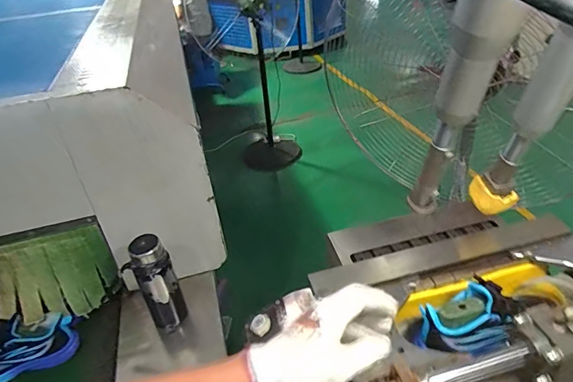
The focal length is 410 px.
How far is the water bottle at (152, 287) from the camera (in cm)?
94.8
